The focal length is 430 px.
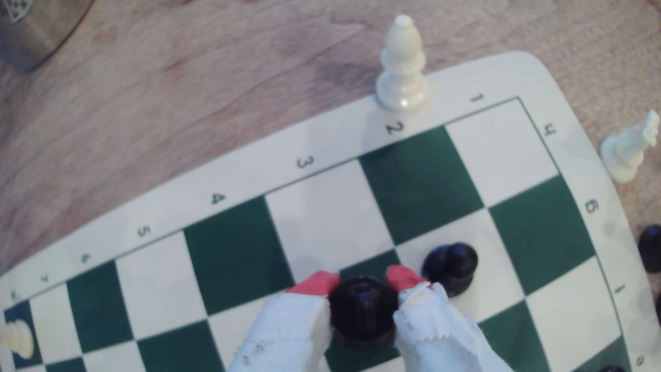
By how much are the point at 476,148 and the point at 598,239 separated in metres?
0.064

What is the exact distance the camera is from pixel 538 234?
146mm

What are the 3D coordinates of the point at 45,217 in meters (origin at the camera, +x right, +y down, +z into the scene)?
(-0.159, 0.012, 0.168)

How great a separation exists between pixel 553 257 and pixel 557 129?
5.6cm

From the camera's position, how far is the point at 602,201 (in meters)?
0.147

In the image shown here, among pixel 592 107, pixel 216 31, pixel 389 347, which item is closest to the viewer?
pixel 389 347

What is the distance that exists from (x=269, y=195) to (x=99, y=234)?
84 mm

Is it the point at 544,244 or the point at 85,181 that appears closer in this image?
the point at 544,244

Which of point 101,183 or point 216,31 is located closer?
point 101,183

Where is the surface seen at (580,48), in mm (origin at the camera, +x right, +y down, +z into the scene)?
(119, -74, 172)

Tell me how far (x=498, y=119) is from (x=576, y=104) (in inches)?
1.71

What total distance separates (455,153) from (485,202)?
2.3cm

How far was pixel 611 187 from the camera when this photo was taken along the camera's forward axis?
0.148 meters

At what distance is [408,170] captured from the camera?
0.158 m

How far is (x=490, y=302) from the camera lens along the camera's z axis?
0.140 meters

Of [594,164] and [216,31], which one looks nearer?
[594,164]

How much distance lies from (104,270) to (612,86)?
254mm

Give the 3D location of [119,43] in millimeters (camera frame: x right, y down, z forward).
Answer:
(-134, -89, 200)

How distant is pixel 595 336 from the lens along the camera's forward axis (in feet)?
0.425

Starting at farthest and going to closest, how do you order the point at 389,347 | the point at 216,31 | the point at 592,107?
the point at 216,31 → the point at 592,107 → the point at 389,347

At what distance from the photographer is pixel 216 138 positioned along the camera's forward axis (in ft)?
0.562

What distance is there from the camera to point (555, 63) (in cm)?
17.0

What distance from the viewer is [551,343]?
132 mm
